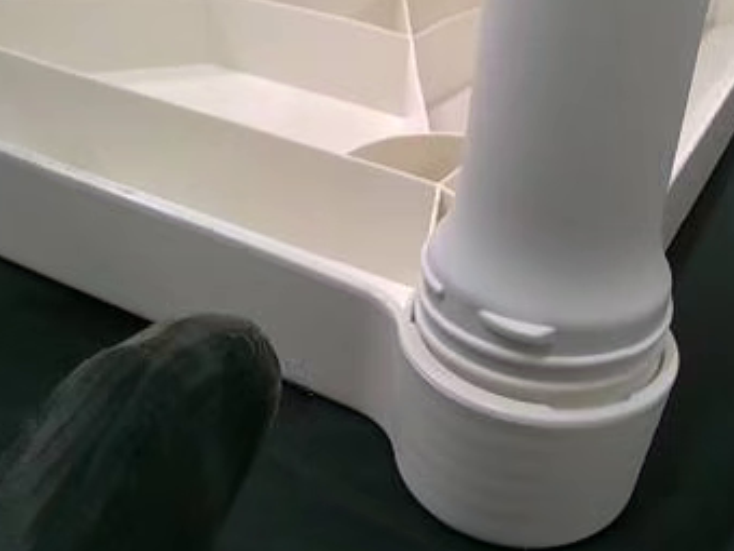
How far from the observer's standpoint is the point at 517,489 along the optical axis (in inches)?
6.58

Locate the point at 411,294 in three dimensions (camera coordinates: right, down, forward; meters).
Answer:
(0.010, 0.004, 0.190)

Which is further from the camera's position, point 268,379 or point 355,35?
point 355,35

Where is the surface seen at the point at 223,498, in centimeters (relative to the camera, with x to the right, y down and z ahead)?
(-1.4, 2.2, 8.8)

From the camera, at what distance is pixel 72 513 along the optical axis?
64 millimetres

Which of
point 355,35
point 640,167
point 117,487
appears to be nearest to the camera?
point 117,487

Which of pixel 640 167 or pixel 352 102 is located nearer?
pixel 640 167

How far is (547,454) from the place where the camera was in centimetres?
16.3

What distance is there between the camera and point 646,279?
0.161 meters

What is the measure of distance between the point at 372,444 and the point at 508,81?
0.297 ft

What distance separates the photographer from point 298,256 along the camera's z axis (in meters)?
0.206

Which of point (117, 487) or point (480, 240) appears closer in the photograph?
point (117, 487)

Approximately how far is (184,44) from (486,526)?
0.282 m

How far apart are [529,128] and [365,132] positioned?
7.84 inches

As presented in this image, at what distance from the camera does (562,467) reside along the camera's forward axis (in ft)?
0.538

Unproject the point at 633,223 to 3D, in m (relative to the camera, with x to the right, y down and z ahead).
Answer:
(0.049, -0.010, 0.156)

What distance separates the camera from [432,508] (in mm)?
179

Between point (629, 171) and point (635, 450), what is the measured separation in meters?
0.057

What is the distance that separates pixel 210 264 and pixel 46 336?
4.7 centimetres

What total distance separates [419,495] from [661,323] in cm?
6.1

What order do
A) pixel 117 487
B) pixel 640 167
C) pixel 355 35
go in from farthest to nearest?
pixel 355 35
pixel 640 167
pixel 117 487

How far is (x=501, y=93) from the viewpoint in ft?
0.496

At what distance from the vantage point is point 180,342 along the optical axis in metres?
0.086
